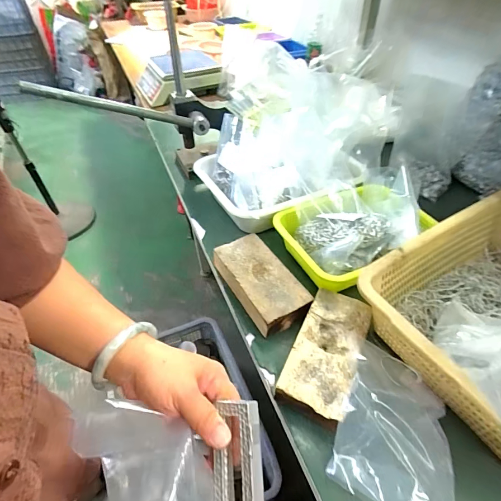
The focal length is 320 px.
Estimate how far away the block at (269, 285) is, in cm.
54.1
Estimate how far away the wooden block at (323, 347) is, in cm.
45.2
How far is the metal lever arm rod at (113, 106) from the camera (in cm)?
66.6
